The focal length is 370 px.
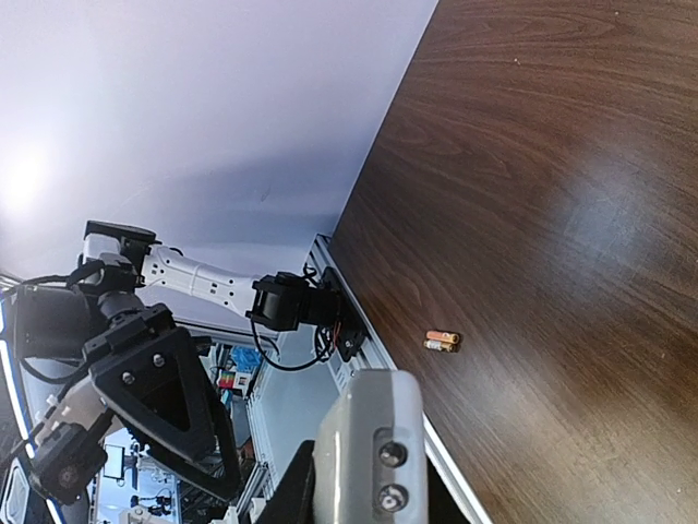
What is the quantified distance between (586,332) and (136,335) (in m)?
0.325

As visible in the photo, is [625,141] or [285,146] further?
[285,146]

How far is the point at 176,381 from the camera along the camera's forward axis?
0.597ft

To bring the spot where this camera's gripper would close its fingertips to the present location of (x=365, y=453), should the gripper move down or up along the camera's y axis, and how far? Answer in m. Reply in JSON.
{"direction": "up", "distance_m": 0.019}

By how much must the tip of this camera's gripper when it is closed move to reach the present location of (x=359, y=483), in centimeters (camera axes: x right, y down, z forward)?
(-0.1, -1.5, -3.5)

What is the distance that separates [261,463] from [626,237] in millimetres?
892

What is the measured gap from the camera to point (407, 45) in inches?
25.02

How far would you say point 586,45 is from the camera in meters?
0.287

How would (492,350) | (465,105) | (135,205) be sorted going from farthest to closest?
(135,205) → (465,105) → (492,350)

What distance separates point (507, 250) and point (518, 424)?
6.64 inches

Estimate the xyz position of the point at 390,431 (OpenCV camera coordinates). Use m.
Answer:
(0.007, 0.033, 0.065)

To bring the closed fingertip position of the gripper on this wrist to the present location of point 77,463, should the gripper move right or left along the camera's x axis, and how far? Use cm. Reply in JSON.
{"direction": "left", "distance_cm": 16.7}

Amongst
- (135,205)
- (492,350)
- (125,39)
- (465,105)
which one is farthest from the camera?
(135,205)

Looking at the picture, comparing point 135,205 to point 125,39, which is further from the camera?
point 135,205

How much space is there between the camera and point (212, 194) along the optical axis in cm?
67.2

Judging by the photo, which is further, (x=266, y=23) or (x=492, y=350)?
(x=266, y=23)

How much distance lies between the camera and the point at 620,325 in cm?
23.0

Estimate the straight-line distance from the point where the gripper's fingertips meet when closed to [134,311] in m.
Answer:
0.235

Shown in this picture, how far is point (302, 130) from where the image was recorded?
66.5 centimetres

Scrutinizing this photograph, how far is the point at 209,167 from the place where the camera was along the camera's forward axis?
645 millimetres

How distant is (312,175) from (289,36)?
0.275 metres

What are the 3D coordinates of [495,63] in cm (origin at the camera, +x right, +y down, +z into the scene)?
(18.3, -25.3, 40.8)

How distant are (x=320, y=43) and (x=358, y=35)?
7.5 cm

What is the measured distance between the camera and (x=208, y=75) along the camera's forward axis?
1.849ft

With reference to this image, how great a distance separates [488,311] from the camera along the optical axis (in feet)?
1.166

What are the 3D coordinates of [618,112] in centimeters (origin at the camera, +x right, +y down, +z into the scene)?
(23.6, -13.1, 25.3)

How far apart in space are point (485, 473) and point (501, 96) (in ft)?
1.361
